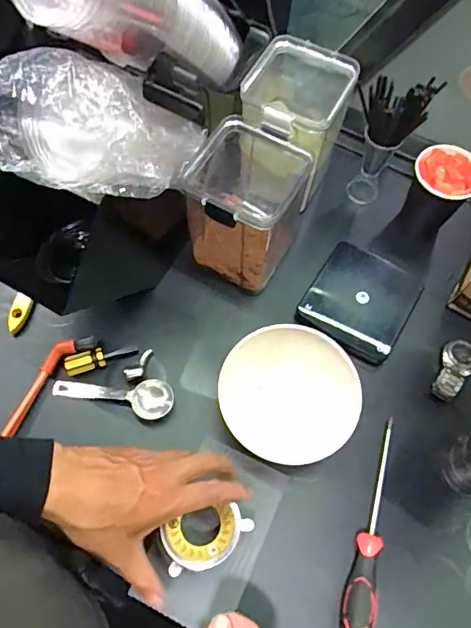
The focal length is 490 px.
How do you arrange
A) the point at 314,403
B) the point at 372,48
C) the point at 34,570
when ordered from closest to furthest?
the point at 34,570 < the point at 314,403 < the point at 372,48

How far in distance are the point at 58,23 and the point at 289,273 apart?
1.228ft

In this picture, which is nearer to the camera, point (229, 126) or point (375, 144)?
point (229, 126)

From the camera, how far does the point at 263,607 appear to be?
18.81 inches

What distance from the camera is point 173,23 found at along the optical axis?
39.9 cm

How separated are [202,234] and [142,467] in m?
0.28

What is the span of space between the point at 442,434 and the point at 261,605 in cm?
25.9

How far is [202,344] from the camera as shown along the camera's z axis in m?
0.59

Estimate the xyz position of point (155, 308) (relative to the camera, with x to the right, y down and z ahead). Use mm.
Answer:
(-97, -7, 596)

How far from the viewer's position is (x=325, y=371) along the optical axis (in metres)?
0.50

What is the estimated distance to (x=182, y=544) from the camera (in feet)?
1.44

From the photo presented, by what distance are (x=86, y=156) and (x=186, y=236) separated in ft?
0.65

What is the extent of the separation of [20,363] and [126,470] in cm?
23.0

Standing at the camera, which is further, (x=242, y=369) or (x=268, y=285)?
(x=268, y=285)

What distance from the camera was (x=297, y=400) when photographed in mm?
495

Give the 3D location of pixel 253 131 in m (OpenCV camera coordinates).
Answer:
(0.019, -0.191, 0.511)

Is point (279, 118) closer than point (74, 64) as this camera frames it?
No

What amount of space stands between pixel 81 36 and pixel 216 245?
0.955 ft

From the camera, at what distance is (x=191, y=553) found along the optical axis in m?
0.44

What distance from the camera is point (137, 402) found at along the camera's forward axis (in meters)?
0.53

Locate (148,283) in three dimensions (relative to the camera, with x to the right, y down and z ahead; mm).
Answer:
(-106, -38, 597)

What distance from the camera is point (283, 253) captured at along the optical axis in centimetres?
61.9

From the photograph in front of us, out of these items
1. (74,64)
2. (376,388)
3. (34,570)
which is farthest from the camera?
(376,388)
